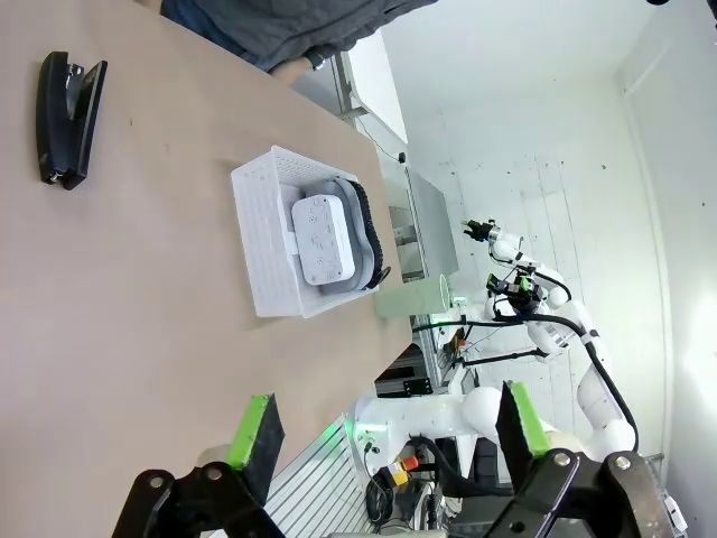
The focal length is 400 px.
I need to know which of point (49,444) and point (418,198) is farther from the camera. Answer in JSON.
Answer: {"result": "point (418,198)"}
When you look at this picture and think about how far things are from the camera, which would you say is nearer, point (678,231) or point (258,450)? Answer in JSON.
Answer: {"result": "point (258,450)"}
distance from point (258,450) to point (701,423), in feet? Roughly is fine. Answer in JSON.
Answer: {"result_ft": 13}
